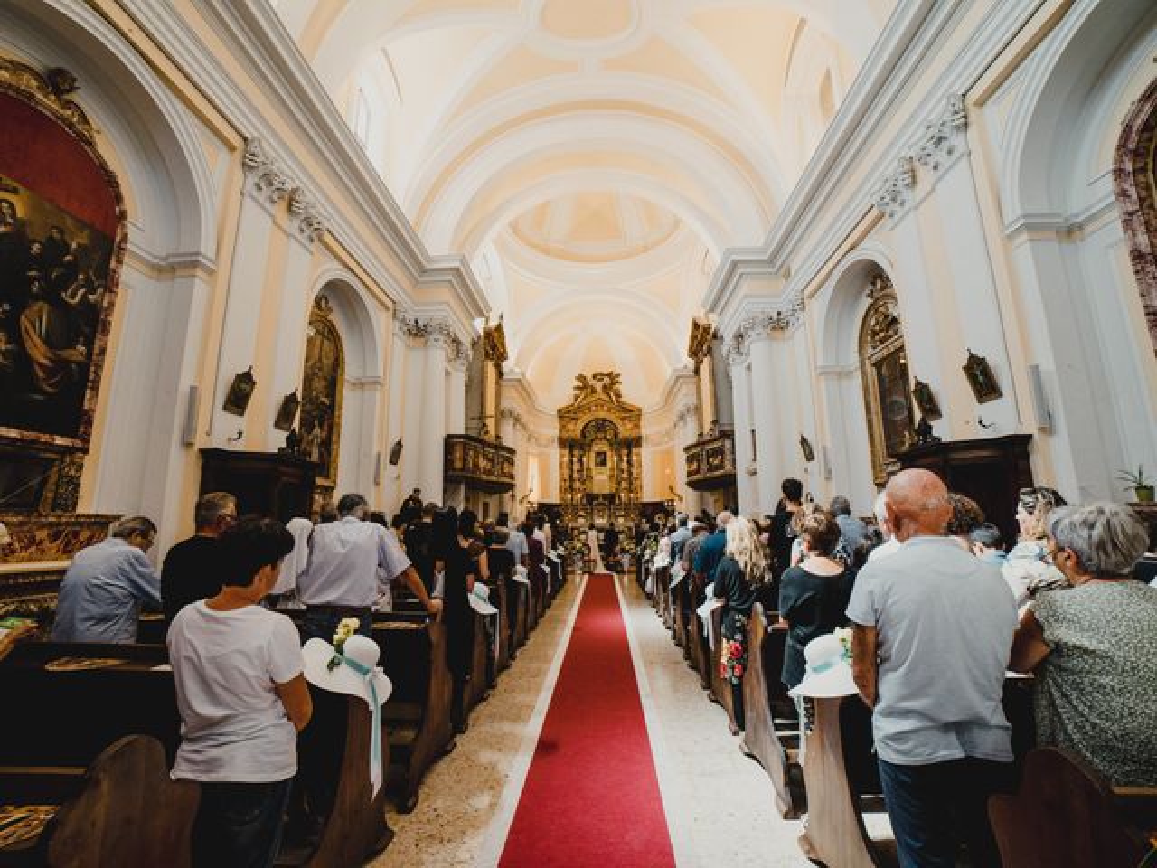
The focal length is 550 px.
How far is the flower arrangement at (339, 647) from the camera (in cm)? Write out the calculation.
Edge pixels: (353, 617), (329, 670)
Real size ~ 23.8 cm
Size in pixels = sqrt((353 - 329)**2 + (670 - 617)**2) = 58 px
Distance = focal length * real size / size in pixels = 550 * 23.8 / 58 = 225.7 cm
